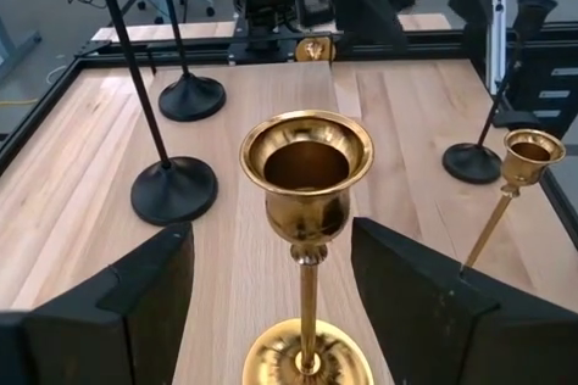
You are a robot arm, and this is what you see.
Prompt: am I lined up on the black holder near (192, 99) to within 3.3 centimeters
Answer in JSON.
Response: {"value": false}

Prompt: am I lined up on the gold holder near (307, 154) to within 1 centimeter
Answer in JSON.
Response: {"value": false}

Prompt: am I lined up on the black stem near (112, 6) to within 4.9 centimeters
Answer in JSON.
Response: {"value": false}

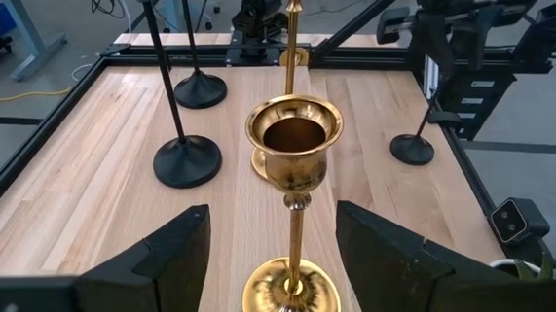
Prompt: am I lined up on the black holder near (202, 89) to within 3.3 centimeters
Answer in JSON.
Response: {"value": false}

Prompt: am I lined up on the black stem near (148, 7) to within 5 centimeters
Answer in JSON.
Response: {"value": false}

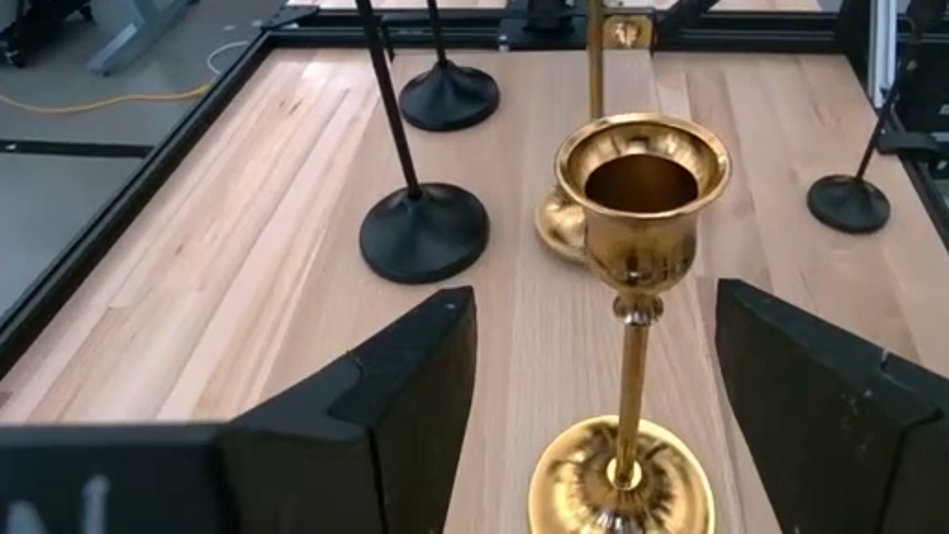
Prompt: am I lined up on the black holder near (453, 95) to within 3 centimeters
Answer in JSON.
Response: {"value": false}

